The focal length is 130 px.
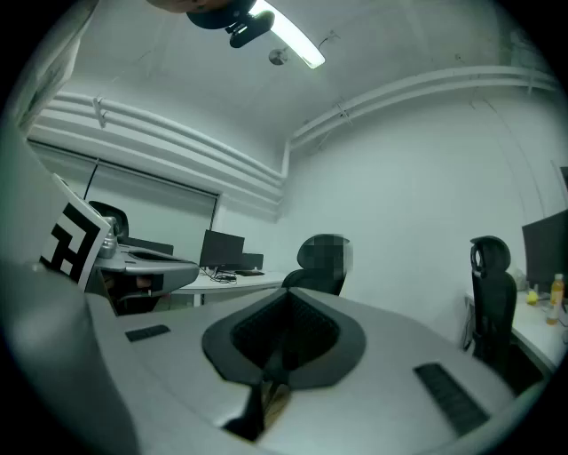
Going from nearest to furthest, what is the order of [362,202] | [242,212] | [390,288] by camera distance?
[390,288]
[362,202]
[242,212]

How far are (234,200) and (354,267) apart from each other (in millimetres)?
1777

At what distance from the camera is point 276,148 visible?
2.328 metres

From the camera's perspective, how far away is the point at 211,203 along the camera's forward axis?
1731 millimetres

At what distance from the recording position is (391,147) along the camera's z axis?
1.187 metres

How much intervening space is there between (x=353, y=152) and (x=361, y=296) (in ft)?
5.778

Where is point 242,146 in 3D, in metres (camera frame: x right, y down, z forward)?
(-0.676, -1.219, 1.854)

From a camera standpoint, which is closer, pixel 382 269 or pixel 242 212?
pixel 382 269

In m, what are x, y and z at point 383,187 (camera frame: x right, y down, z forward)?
(1.061, -0.413, 1.249)

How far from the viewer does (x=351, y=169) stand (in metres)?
1.561

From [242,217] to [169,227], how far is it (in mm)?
990

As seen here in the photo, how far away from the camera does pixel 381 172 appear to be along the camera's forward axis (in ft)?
4.197

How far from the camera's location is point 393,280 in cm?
104.4

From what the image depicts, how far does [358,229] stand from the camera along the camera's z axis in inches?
55.41

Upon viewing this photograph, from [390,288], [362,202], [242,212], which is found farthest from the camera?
[242,212]

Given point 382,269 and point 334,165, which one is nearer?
point 382,269

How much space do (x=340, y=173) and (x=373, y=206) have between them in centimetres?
64.4

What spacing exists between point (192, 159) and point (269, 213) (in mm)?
1387

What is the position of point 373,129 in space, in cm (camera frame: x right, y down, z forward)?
(113.8, -125.4, 135.9)

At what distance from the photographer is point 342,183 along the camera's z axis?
1634 mm

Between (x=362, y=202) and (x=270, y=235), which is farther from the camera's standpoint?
(x=270, y=235)

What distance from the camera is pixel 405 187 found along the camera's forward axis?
1.081 meters

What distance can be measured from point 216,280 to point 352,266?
1427 mm
